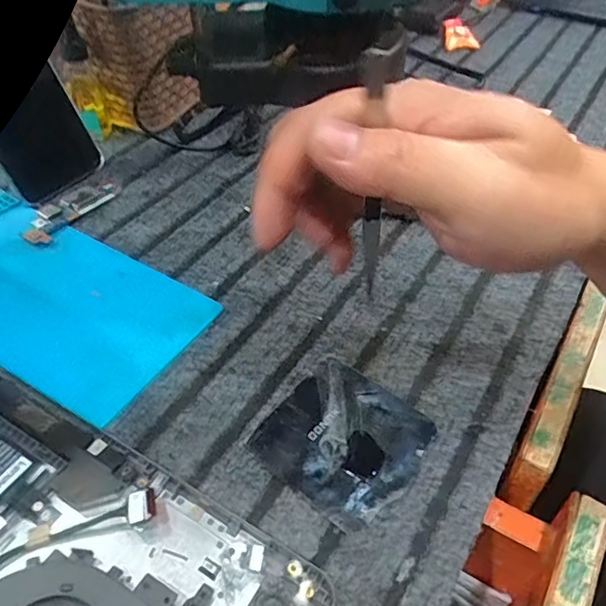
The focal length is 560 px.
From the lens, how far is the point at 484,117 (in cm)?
19.0

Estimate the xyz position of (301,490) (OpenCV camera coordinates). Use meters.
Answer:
(-0.001, 0.091, 0.272)

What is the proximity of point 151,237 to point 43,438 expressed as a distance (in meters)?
0.170

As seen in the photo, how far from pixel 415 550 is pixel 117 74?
0.426 m

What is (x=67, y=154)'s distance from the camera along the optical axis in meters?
0.440

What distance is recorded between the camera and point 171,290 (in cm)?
36.1

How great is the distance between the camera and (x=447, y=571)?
247 millimetres

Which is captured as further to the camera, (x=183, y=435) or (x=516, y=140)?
(x=183, y=435)

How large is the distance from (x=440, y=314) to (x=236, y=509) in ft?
0.571

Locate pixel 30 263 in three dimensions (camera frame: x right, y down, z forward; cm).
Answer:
(-18.3, -2.6, 37.5)

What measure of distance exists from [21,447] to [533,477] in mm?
260

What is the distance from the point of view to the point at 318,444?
0.289m

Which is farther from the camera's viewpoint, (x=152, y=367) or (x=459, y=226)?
(x=152, y=367)

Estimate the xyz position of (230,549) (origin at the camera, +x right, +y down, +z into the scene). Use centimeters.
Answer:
(-3.2, 10.9, 24.7)

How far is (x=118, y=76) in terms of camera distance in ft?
1.537

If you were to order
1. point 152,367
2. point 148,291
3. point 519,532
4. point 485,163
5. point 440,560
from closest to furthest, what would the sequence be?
point 485,163, point 440,560, point 519,532, point 152,367, point 148,291

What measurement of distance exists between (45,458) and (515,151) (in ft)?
0.817

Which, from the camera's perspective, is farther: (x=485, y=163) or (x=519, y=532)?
(x=519, y=532)

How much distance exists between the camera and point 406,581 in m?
0.245

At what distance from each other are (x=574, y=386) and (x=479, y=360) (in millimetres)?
54

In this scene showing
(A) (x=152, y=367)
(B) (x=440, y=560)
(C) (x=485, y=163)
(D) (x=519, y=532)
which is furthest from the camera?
(A) (x=152, y=367)

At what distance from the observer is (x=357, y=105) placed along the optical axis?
19.5 centimetres

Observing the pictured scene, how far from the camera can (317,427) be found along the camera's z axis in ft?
0.969
